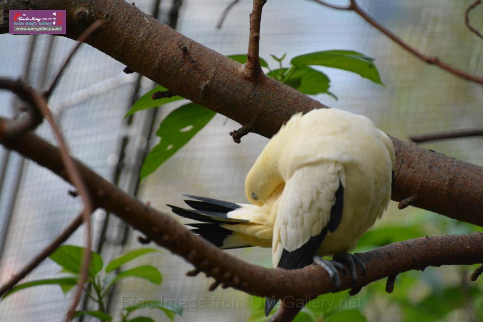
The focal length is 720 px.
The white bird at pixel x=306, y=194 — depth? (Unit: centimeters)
approximately 90.8 cm
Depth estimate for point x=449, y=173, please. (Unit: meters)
approximately 0.979 m
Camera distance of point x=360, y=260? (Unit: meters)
approximately 0.916 m
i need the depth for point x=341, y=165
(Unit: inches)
approximately 35.1 in
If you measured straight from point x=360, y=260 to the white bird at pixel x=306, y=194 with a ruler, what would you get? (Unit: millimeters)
approximately 110 mm
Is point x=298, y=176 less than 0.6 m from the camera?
no
